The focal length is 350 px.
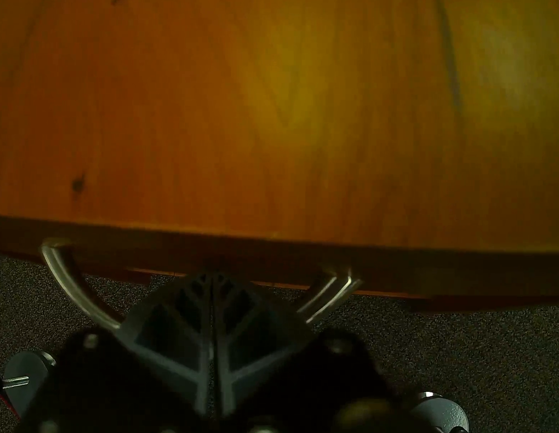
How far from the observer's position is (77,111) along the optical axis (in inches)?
2.13

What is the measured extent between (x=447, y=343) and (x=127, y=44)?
68.4 cm

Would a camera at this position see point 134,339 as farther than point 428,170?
Yes

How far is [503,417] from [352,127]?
0.739m

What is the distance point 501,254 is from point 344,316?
24.14 inches

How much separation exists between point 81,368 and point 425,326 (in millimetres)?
644

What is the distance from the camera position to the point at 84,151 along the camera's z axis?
0.052 m

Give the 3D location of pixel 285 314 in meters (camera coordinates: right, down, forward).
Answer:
(0.002, 0.025, 0.092)

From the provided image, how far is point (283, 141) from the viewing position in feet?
0.167

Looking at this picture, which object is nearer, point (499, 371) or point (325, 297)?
point (325, 297)

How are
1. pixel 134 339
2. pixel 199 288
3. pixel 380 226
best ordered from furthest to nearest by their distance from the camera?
1. pixel 199 288
2. pixel 134 339
3. pixel 380 226

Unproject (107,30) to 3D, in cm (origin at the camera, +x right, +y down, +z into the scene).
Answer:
(-3.3, -3.6, 5.9)

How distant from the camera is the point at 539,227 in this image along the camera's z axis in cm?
4.7

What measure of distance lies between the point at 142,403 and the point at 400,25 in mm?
80

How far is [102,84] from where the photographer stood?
0.055 metres

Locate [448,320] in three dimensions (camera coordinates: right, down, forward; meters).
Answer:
(0.291, 0.178, 0.622)

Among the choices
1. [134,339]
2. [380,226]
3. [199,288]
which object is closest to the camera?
[380,226]

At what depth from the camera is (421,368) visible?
60.5 centimetres

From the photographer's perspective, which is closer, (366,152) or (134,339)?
(366,152)

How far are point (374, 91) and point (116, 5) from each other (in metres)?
0.053

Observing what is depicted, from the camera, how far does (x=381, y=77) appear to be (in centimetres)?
5.3

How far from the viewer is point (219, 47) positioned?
56 mm

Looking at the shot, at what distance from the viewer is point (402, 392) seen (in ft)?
1.956
